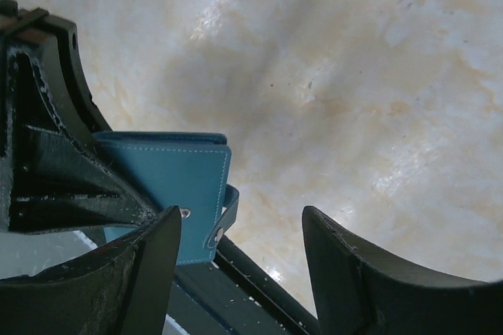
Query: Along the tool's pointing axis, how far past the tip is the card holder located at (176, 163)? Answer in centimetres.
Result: 3.5 cm.
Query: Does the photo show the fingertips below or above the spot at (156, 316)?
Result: Above.
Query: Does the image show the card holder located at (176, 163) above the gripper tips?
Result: Yes.
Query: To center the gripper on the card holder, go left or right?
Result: Left.
